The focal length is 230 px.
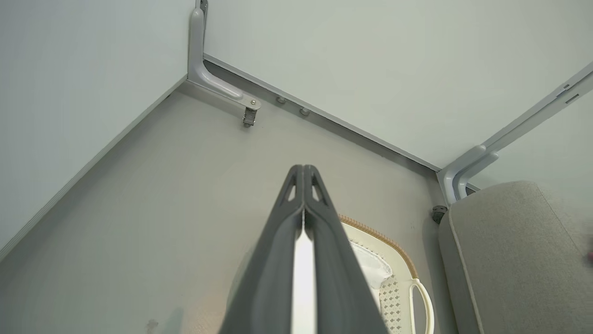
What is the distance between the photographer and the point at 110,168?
0.461 metres

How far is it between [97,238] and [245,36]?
0.579 m

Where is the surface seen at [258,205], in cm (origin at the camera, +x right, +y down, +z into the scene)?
(-9.2, 11.3, 54.4)

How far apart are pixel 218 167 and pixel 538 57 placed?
84.4cm

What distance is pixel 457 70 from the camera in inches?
23.28

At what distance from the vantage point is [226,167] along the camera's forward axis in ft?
1.877

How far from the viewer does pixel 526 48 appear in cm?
52.3

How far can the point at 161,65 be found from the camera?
0.462 meters

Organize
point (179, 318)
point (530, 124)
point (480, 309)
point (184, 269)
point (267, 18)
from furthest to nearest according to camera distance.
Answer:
1. point (530, 124)
2. point (267, 18)
3. point (480, 309)
4. point (184, 269)
5. point (179, 318)

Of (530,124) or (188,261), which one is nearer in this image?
(188,261)

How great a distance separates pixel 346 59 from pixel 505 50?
390 mm

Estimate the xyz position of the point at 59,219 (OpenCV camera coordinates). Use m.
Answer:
(-0.420, 0.108, 0.375)

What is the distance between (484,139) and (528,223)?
1.167ft

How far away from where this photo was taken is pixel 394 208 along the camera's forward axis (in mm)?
729

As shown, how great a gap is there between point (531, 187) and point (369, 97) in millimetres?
454

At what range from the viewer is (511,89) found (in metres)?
0.599

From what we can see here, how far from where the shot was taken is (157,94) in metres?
0.494

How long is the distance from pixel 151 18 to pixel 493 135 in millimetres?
952

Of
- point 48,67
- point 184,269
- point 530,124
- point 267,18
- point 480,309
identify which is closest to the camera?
point 48,67

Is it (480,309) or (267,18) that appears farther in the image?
(267,18)

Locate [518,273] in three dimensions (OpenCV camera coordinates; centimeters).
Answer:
(44.1, 23.0, 42.4)

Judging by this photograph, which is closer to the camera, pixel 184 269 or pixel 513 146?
pixel 184 269

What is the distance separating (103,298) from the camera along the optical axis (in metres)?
0.339
